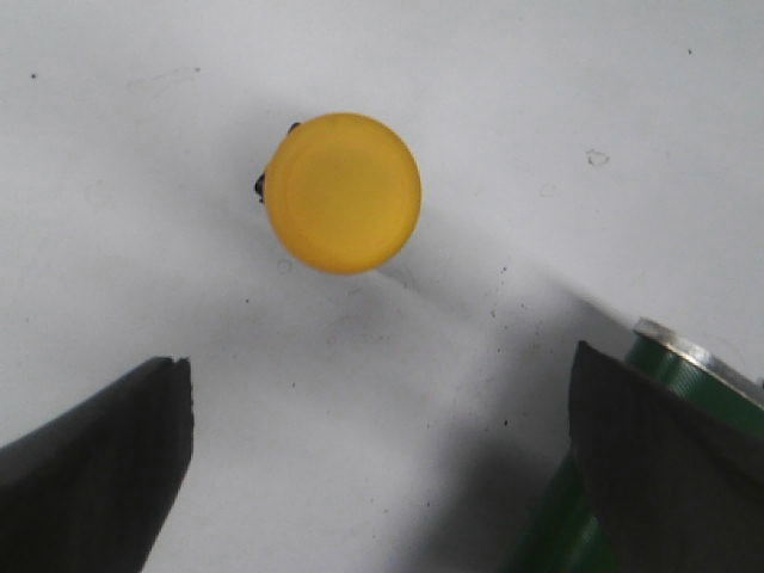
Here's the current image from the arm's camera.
Prompt: To pick up the yellow button, how wide is it across?
Response: 3.8 centimeters

Prompt: If I'm looking through this camera, how far away is the yellow button?
Response: 14.0 centimeters

